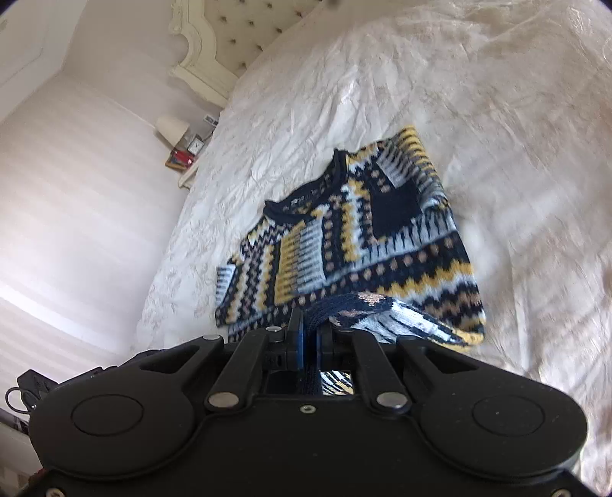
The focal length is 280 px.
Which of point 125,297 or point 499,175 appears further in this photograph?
point 125,297

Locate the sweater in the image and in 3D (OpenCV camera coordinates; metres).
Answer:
[356, 245], at (0.055, -0.006, 0.340)

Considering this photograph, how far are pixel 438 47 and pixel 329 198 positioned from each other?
387 mm

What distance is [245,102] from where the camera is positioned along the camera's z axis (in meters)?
1.202

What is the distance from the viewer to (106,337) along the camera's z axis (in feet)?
3.884

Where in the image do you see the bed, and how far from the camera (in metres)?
[497,115], 0.256 metres

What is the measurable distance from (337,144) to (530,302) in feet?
1.375

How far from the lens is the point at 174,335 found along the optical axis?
1.974ft

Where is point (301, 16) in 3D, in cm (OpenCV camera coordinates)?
(-4.7, -131.9, 120.1)

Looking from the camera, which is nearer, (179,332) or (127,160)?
(179,332)

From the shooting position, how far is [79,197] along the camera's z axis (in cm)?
127.1

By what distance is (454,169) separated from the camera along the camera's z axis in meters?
0.297

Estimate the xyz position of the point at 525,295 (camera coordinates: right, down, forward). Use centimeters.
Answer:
(17.7, 3.7, 18.2)

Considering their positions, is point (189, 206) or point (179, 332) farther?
point (189, 206)

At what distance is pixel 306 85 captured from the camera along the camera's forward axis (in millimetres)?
783

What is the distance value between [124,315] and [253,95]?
4.409ft

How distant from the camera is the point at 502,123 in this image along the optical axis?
25.0cm

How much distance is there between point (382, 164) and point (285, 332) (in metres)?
0.330

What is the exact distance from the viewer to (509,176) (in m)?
0.236
